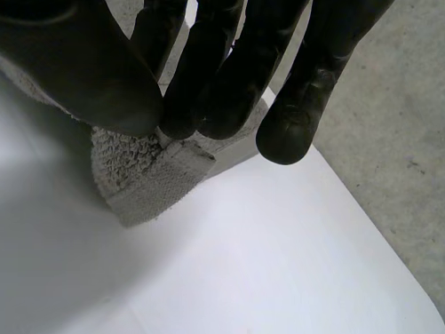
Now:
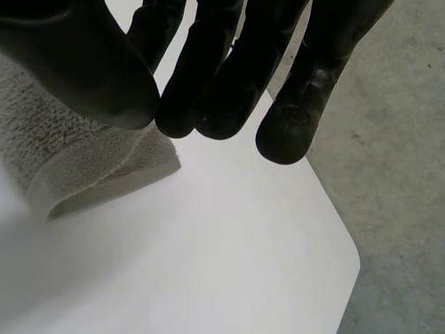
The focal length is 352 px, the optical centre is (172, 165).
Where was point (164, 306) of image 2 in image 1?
out of view
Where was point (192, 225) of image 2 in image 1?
[275, 310]
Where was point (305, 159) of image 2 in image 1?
[352, 197]
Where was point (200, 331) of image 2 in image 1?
out of view
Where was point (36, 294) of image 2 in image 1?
out of view
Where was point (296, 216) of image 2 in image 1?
[370, 271]
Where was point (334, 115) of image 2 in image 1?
[382, 142]
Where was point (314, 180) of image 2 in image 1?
[369, 222]
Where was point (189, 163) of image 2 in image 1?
[248, 214]
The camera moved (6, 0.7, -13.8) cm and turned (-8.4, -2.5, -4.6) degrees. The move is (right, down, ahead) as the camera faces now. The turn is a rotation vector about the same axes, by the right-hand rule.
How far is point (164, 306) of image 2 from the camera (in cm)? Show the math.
Same point in image 1: out of view, so can't triangulate
Depth by eye ≈ 34.6 cm
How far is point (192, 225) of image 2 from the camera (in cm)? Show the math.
Same point in image 1: (275, 310)
Lens distortion: small
With the camera's turn undone = (275, 310) rotated by (8.4, 2.5, 4.6) degrees = (277, 262)
Disparity in x = 277 − 192 = 85 px
Pixels from centre = 277 − 172 = 105 px
Depth = (focal length × move right − pixels from centre × move ahead) ÷ disparity = (352 × 6 − 105 × (-13.8)) ÷ 85 = (2112 − (-1449)) ÷ 85 = 3561 ÷ 85 = 41.9 cm
